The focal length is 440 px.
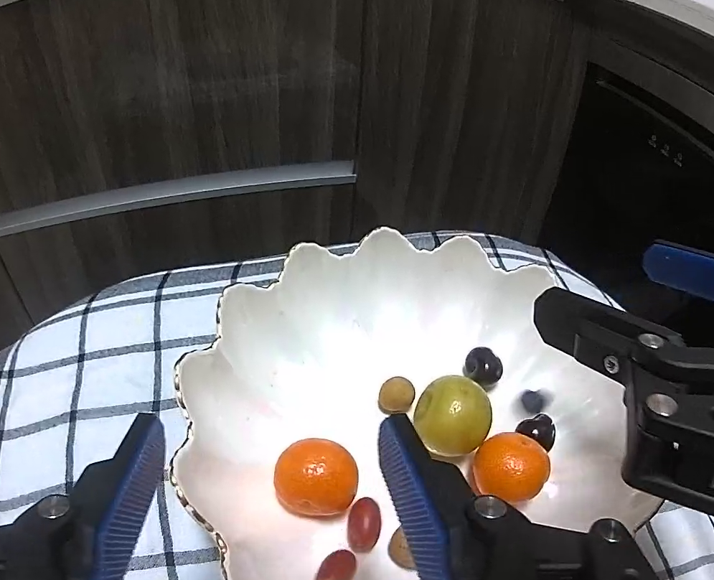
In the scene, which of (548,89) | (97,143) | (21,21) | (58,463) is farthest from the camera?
(548,89)

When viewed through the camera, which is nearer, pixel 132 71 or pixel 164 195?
pixel 132 71

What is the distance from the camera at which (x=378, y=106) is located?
60.9 cm

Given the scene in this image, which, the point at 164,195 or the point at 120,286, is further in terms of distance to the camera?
the point at 164,195

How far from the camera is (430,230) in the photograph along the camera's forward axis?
2.629 ft

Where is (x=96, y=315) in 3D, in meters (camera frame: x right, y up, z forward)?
(-0.208, -0.019, 0.311)

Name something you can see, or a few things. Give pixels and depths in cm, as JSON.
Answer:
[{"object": "mandarin", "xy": [316, 476], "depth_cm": 20.1}]

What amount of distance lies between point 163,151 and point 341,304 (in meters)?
0.395

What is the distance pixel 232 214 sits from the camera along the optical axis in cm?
64.1

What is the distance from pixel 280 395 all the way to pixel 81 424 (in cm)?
13.5

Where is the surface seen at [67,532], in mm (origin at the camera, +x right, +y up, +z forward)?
(-50, -44, 58)

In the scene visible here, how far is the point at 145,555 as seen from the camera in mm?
187

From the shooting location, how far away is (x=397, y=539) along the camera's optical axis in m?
0.199

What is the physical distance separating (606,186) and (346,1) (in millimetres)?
498

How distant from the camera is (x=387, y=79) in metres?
0.584

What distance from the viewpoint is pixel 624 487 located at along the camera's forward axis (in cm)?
20.5

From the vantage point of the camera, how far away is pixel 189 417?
7.83 inches

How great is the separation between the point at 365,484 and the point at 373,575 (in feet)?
0.183
